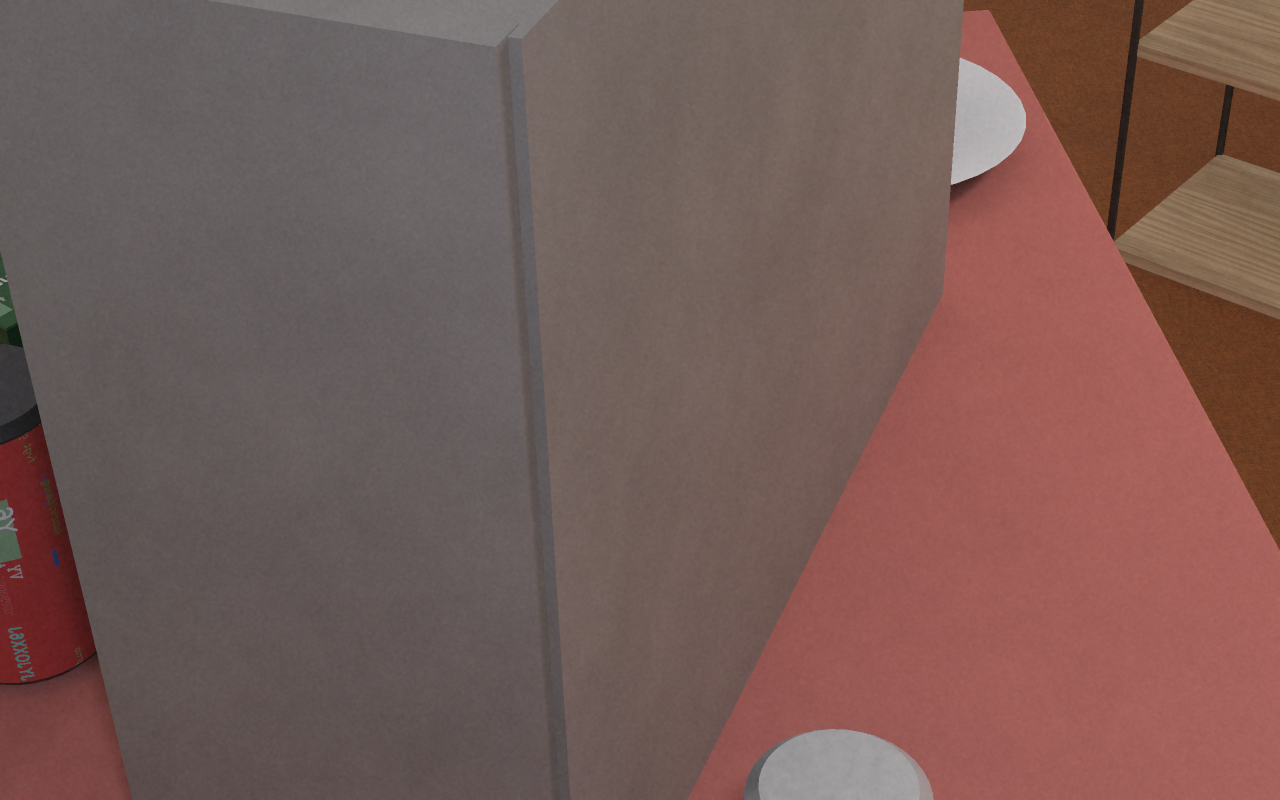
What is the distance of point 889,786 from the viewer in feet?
1.942

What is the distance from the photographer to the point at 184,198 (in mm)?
549

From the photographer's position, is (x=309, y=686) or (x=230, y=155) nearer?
(x=230, y=155)

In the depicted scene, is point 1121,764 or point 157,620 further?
point 1121,764

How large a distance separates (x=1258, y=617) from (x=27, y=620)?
0.479 m

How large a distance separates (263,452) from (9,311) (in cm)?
44.0

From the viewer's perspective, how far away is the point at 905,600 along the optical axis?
85.4 centimetres

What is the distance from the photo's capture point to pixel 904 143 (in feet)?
2.906

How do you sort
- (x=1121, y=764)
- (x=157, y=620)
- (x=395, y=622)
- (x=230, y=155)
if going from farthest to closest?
(x=1121, y=764) → (x=157, y=620) → (x=395, y=622) → (x=230, y=155)

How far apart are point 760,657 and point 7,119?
0.387 meters

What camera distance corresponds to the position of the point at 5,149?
563 mm

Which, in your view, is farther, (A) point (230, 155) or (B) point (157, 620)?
(B) point (157, 620)

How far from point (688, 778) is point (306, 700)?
0.172m

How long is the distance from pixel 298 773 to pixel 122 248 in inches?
7.58

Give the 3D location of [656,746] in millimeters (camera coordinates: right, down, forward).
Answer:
(6, 117, 716)

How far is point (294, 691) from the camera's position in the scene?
0.649m

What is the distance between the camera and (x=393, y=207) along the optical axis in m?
0.524

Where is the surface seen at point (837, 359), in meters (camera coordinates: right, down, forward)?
(0.079, -0.016, 0.851)

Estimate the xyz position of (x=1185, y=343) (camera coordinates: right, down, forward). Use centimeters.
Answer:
(64.0, -6.6, 248.6)

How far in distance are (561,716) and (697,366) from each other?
123mm

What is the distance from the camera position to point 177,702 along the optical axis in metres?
0.675

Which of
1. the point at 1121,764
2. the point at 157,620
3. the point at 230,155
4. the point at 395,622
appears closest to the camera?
the point at 230,155

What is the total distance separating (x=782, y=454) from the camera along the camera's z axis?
0.798 meters
